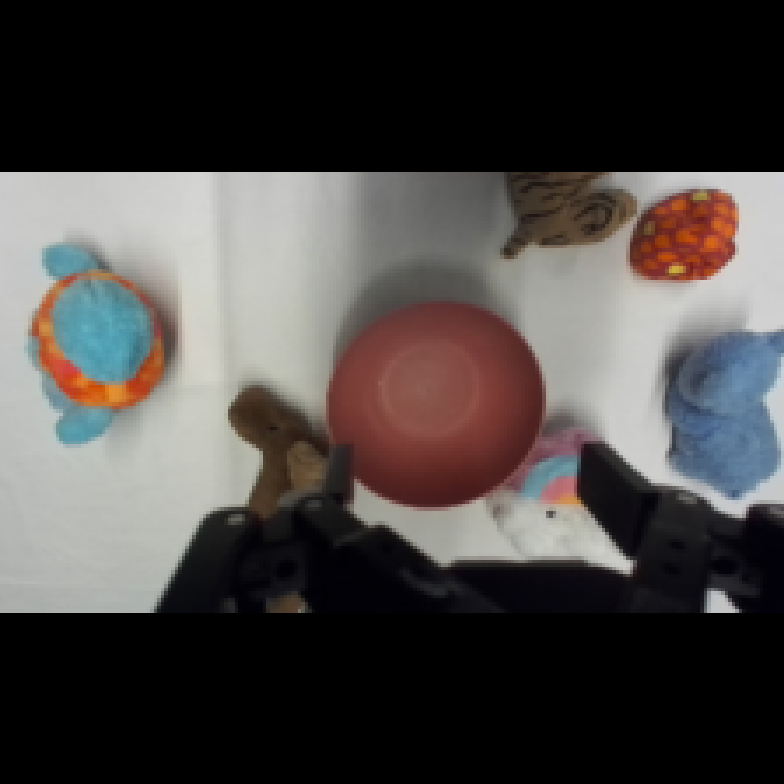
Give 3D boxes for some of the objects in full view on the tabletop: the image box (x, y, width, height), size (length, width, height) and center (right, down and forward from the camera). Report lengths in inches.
- red orange plush toy: [630, 189, 108, 91], [2.4, 2.2, 2.1], [8.8, -4.8, 13.1] in
- blue orange turtle plush: [28, 245, 136, 199], [6.3, 3.7, 2.5], [-9.4, -1.3, 13.9] in
- red bowl: [329, 304, 217, 204], [6.7, 6.4, 2.2], [1.5, 0.3, 14.5] in

